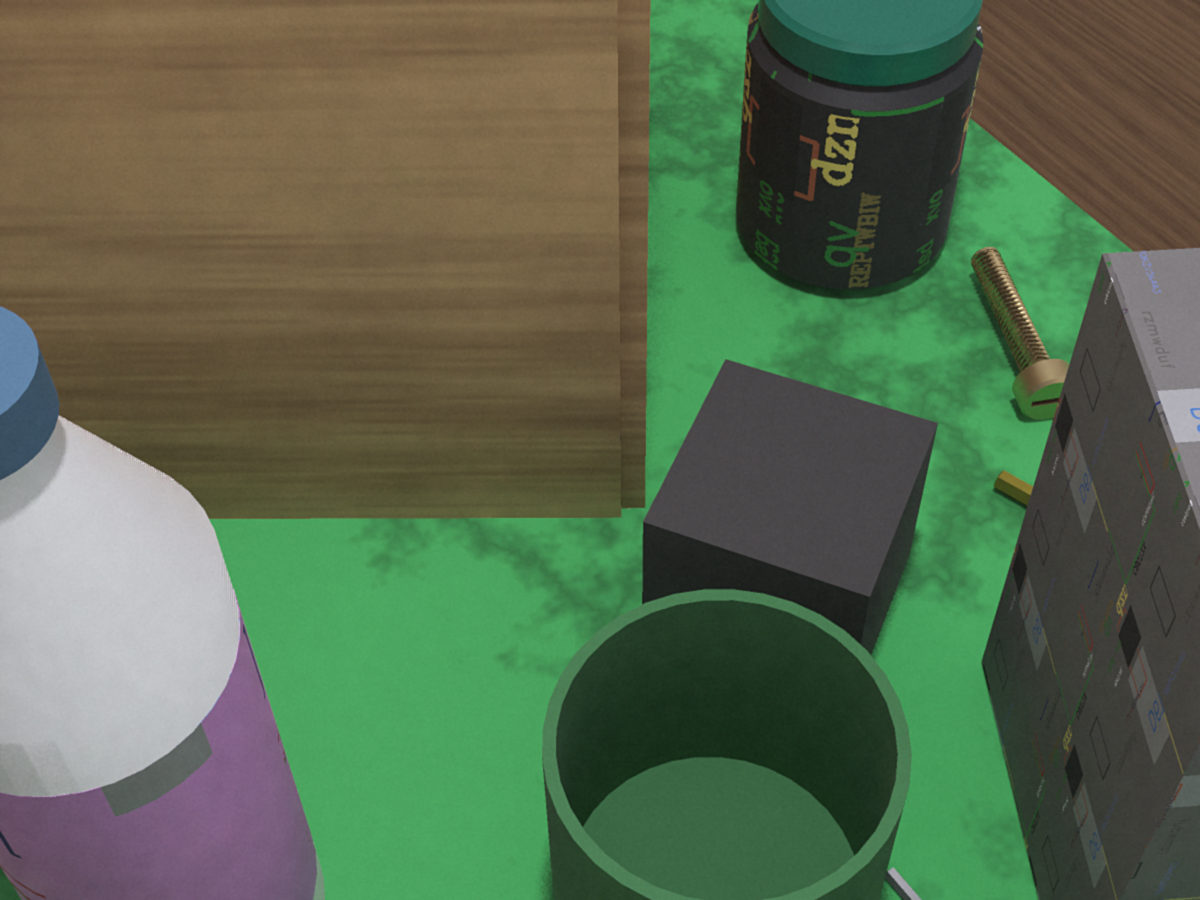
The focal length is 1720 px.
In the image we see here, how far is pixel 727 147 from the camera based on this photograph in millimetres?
612

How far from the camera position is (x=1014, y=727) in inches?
17.49

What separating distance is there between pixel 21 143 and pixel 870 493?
0.730 ft

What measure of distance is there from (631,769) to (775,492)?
0.267ft

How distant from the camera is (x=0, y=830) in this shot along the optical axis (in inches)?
13.19

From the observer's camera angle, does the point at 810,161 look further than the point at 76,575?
Yes

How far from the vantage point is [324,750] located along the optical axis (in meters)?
0.462

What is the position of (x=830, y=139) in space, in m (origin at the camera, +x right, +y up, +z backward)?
(0.069, 0.092, -0.512)

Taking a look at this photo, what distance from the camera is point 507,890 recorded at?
1.429 ft

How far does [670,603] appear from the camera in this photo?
396mm

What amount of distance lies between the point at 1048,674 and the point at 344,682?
18.9 centimetres

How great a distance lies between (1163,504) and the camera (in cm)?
32.6

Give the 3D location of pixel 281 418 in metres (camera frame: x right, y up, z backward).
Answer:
(-0.088, 0.009, -0.475)

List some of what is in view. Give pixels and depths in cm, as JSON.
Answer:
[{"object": "bolt", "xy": [1020, 338], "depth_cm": 53.5}]

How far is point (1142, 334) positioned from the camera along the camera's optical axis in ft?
1.108

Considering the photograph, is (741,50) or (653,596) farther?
(741,50)

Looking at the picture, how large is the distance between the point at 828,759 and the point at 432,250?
0.160 meters
